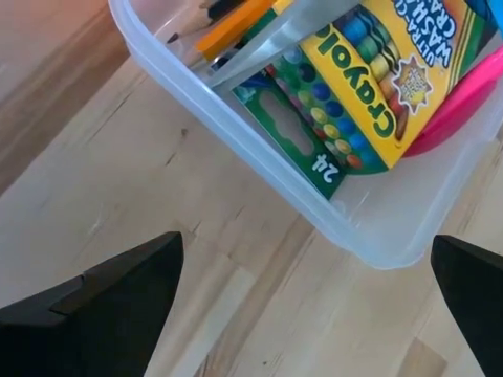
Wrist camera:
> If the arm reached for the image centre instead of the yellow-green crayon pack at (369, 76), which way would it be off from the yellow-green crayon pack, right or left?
left
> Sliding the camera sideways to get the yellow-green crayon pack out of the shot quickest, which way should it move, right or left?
left
